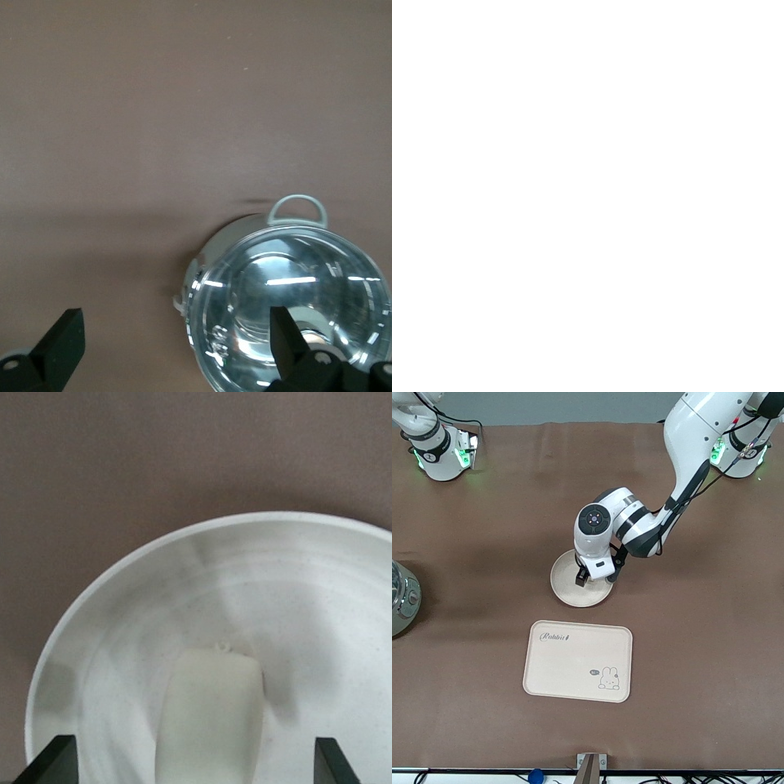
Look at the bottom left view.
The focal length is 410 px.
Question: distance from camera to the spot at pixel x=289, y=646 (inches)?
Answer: 6.6 inches.

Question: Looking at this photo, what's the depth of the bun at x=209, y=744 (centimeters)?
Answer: 14.5 centimeters.

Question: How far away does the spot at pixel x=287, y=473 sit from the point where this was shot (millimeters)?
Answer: 157 millimeters.

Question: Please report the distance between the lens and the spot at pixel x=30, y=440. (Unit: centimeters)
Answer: 16.9 centimeters.

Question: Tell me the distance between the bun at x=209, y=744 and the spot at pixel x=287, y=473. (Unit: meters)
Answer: 0.105 meters.

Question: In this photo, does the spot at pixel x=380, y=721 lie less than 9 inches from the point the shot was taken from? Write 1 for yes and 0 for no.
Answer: 1

